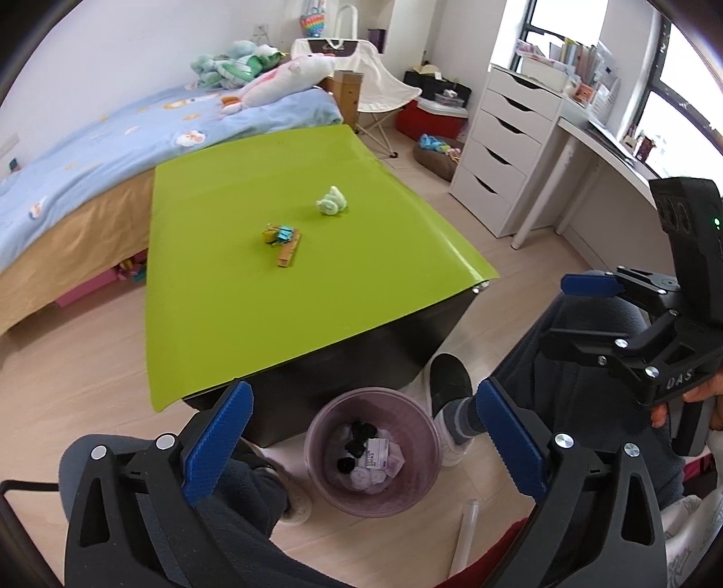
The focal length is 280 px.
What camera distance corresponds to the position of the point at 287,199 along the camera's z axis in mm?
404

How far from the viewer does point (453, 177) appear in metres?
1.16

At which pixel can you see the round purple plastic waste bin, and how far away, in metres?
(423, 493), 0.338 metres

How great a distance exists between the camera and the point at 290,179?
1.442 ft

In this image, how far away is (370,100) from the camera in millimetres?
1132

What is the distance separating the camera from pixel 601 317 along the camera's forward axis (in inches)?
8.29

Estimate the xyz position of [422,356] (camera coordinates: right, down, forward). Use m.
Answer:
(0.107, 0.093, 0.504)

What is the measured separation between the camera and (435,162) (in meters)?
1.29

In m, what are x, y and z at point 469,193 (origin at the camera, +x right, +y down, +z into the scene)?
(0.470, -0.509, 1.118)

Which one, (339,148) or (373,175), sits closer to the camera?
(373,175)

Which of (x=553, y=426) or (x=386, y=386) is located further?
(x=386, y=386)

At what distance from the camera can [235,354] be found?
0.25 m

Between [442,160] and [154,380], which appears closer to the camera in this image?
[154,380]

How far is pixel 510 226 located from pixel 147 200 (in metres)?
1.29

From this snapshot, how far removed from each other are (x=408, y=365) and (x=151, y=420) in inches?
24.88

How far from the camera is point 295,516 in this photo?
401 mm

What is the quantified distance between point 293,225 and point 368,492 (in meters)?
0.51

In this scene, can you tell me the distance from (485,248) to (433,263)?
31.11 inches

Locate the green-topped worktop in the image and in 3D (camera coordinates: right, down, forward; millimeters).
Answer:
(217, 317), at (-159, 12, 270)
